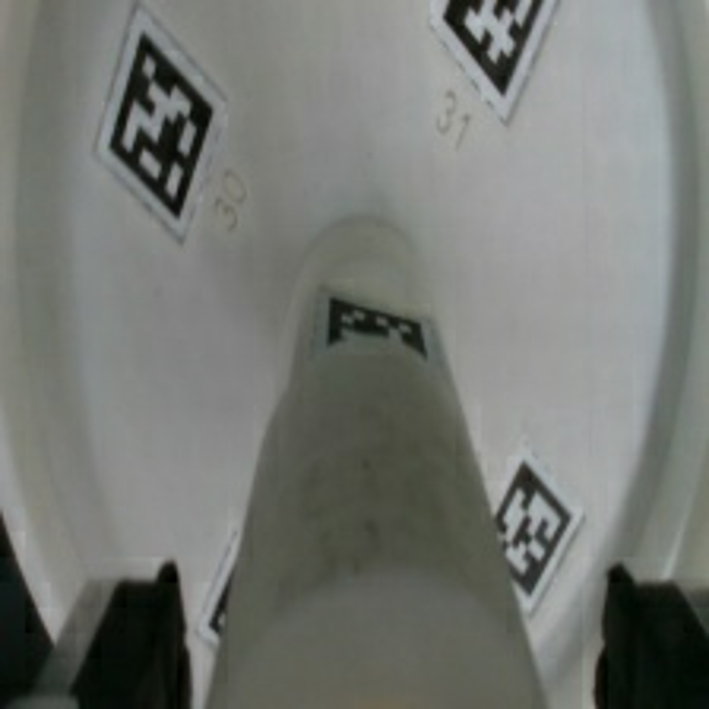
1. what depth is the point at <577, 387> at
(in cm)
14.8 cm
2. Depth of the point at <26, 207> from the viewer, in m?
0.131 m
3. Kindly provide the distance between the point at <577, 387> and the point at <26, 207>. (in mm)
155 mm
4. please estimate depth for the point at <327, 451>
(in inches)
2.6 in
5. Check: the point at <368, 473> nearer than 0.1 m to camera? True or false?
true
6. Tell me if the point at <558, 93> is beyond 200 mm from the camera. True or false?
false
